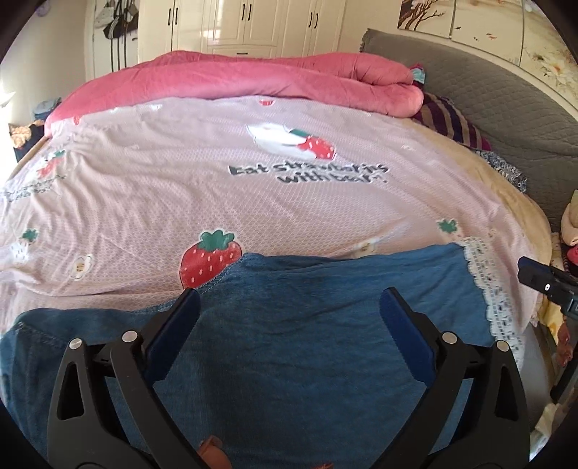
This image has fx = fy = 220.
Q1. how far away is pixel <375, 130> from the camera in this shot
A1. approx. 48.2 cm

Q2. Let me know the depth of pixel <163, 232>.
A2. approx. 20.4 cm

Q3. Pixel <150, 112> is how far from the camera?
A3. approx. 41.7 cm

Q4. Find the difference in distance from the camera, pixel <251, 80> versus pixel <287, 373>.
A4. approx. 40.1 cm

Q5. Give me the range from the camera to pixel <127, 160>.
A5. approx. 28.1 cm

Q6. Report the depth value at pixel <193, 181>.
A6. approx. 26.2 cm

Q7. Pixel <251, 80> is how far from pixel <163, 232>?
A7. approx. 53.2 cm

